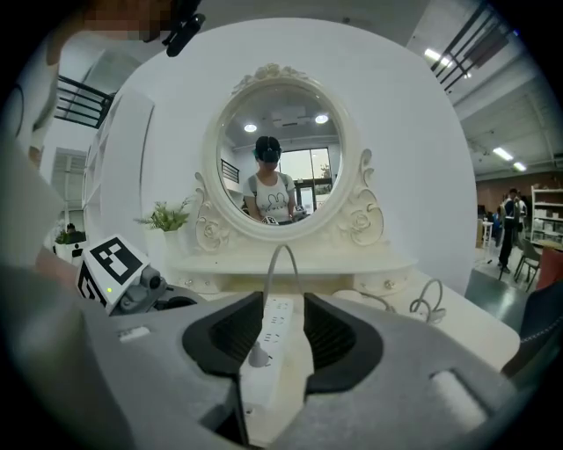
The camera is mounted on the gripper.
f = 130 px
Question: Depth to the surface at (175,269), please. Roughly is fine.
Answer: The camera is separated from the surface at (175,269) by 35 centimetres.

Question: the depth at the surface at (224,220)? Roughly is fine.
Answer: Along the camera's viewing axis, the surface at (224,220) is 44 centimetres out.

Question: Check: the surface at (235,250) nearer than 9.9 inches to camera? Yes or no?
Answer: no

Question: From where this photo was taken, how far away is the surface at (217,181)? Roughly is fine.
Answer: From the viewpoint of this photo, the surface at (217,181) is 44 centimetres away.

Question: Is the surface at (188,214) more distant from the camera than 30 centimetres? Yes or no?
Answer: yes

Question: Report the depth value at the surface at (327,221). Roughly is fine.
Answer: The surface at (327,221) lies at roughly 39 centimetres from the camera.

